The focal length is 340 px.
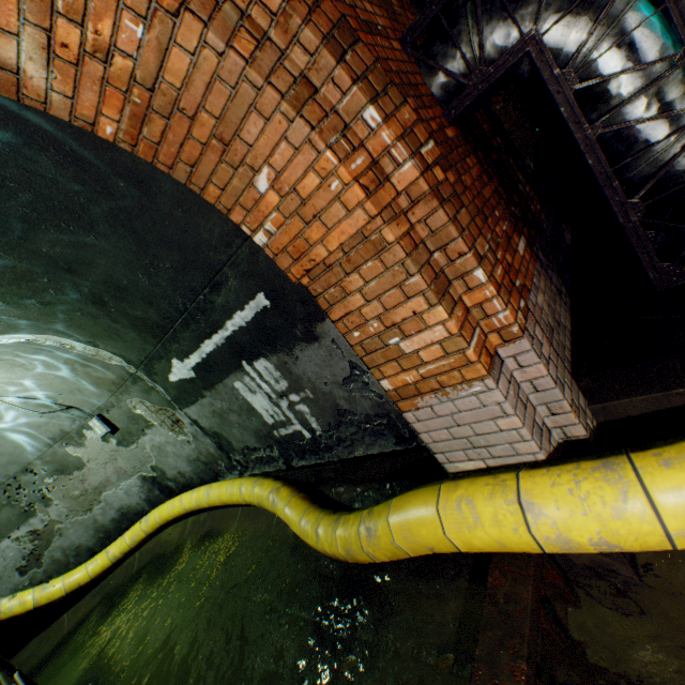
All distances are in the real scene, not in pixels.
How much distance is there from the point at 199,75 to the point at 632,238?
2.99 meters

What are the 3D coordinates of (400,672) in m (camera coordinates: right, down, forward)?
(0.43, 2.43, 2.52)

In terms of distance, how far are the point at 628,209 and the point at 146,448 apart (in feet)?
27.0

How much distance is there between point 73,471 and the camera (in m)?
7.32

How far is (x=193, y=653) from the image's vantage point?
163 inches

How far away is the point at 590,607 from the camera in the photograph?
200cm

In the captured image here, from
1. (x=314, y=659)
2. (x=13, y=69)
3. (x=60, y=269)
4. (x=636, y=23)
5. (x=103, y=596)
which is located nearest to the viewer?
(x=13, y=69)

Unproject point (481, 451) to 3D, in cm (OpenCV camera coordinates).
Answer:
(85, 67, 210)

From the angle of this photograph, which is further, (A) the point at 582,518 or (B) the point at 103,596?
(B) the point at 103,596

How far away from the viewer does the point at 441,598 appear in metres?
2.62

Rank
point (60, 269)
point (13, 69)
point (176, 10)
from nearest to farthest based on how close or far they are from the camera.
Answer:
point (176, 10) < point (13, 69) < point (60, 269)

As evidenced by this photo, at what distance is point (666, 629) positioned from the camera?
5.72 ft

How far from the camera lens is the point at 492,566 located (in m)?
1.95

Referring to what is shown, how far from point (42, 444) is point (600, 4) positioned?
1009cm

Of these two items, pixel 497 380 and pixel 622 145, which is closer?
pixel 497 380

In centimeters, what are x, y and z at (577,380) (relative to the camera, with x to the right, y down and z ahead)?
(169, 27, 247)

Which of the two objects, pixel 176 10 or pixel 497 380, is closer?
pixel 176 10

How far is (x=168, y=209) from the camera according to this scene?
2777 millimetres

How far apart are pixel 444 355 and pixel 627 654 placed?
70.7 inches

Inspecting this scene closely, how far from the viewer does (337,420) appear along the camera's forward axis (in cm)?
384

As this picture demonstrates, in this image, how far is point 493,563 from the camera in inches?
77.2

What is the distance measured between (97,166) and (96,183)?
0.57 ft

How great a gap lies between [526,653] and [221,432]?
4890mm
